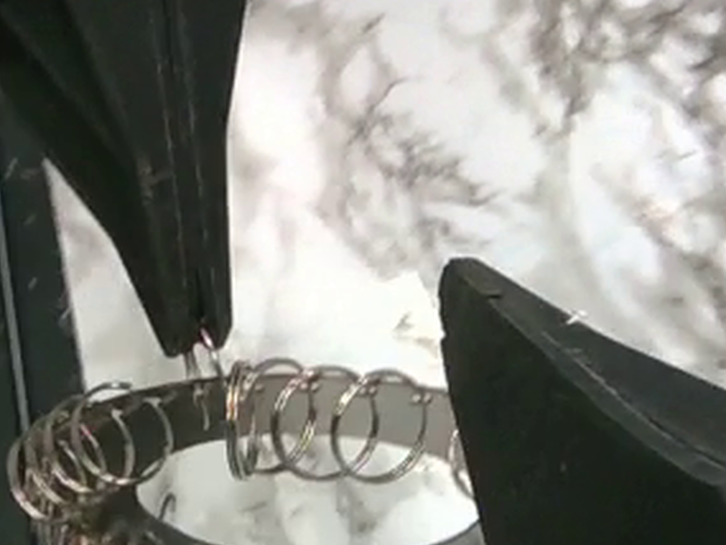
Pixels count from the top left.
Prompt: Which is further off, the point at x=574, y=357 or the point at x=363, y=34? Answer in JSON.
Response: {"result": "point at x=363, y=34"}

Prompt: Is distance camera to the point at x=709, y=416 smaller than 6cm? Answer in JSON.
Response: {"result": false}

Prompt: Depth reading at the point at x=589, y=398 (cm)? Answer in JSON.
Response: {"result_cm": 9.8}

Prompt: depth of the point at x=673, y=11
In cm, please. Answer in JSON.
Response: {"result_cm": 59.1}

Prompt: Based on this photo, what's the distance between the point at x=589, y=398 and the point at x=416, y=301 (cm)? Answer in JSON.
Response: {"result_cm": 42.1}

Prompt: I'm checking: the point at x=416, y=301 further than 100cm from the camera? Answer in JSON.
Response: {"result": false}

Prompt: Estimate depth: the point at x=217, y=413. In cm, please. Answer in JSON.
Response: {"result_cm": 19.6}

